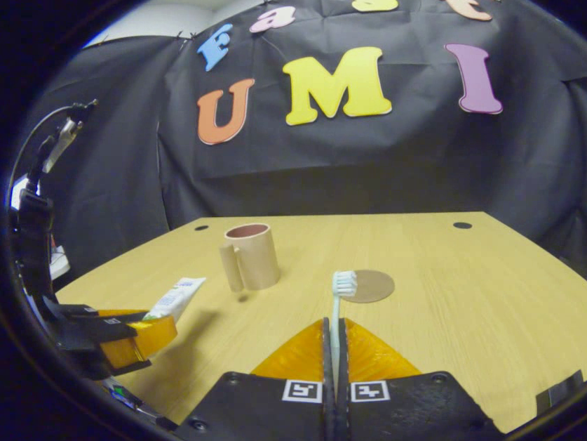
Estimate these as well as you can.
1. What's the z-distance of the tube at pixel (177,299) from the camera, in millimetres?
about 211 mm
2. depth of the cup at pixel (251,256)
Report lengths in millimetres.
about 324 mm
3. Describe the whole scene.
A gripper with orange and black fingers holds a toothbrush over a light wooden table. A mug, a round flat disc and a white tube are also on view. Behind the table, colourful letters hang on a black cloth backdrop.
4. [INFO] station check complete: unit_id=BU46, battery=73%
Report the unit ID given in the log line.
The unit ID is BU46.
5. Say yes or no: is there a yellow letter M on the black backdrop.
Yes, a yellow letter M is on the black backdrop.
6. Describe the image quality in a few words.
Wide-angle, slightly soft, with dark corners.
